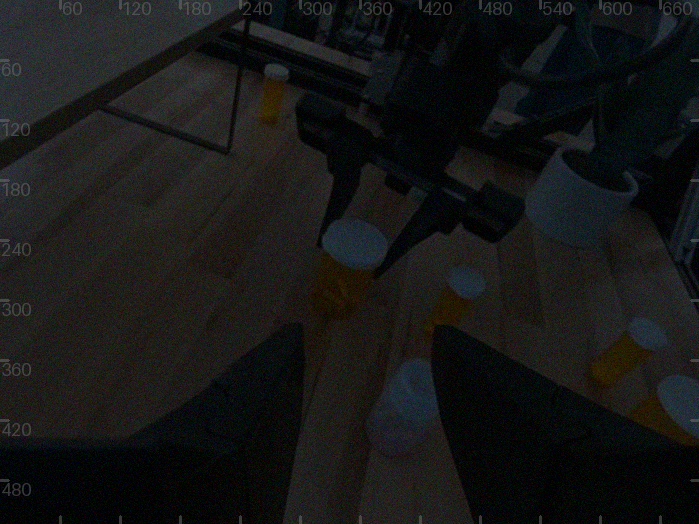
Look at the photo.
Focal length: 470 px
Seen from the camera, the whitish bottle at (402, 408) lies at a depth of 26.4 centimetres.
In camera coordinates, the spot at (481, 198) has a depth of 36.0 centimetres.
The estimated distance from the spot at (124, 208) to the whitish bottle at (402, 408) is 27.8 centimetres.
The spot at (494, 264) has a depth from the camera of 47.2 centimetres.
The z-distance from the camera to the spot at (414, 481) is 28.5 centimetres.
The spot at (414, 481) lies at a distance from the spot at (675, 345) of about 32.4 centimetres.
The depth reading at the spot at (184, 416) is 6.3 centimetres.
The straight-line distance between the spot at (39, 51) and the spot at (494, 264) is 40.0 centimetres.
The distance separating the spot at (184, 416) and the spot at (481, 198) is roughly 32.8 centimetres.
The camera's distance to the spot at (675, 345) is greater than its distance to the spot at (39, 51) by 20.9 centimetres.
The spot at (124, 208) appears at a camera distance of 38.4 centimetres.
